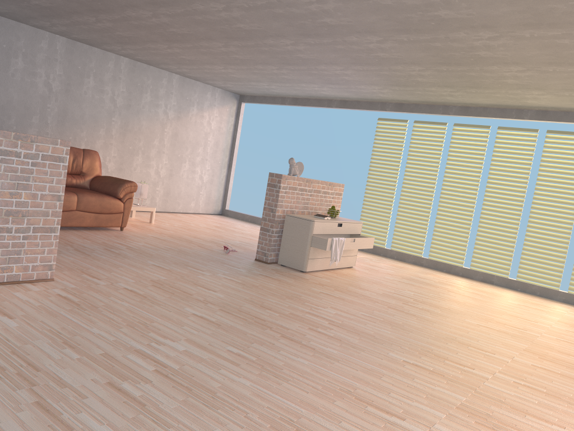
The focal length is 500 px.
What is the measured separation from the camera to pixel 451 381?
303 cm

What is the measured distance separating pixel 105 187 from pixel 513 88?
16.8 feet

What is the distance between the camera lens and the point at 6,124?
671 centimetres

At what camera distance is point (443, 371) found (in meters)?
3.18

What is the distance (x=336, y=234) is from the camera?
6.29 meters

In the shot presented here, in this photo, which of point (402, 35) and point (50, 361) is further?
point (402, 35)

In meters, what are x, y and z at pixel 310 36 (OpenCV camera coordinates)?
(0.23, -1.80, 4.99)

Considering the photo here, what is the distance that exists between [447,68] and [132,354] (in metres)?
4.38

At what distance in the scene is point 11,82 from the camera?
6659 millimetres

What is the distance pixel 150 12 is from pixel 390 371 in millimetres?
4186

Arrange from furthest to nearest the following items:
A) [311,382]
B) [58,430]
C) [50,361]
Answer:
[311,382] → [50,361] → [58,430]

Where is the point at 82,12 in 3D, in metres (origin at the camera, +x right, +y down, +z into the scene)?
(-2.27, -2.26, 5.52)

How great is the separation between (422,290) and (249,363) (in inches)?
136

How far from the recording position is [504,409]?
8.99ft

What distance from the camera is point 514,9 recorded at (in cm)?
348

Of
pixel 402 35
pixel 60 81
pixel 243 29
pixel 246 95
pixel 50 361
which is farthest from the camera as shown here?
pixel 246 95

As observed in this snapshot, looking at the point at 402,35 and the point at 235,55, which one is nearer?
the point at 402,35

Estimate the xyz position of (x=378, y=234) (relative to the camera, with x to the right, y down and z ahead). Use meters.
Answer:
(1.51, 0.31, 8.17)

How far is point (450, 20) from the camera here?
391 centimetres

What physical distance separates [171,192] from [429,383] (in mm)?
7011

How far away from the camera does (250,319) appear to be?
360 centimetres

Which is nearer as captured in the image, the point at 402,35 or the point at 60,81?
the point at 402,35

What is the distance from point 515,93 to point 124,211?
506cm
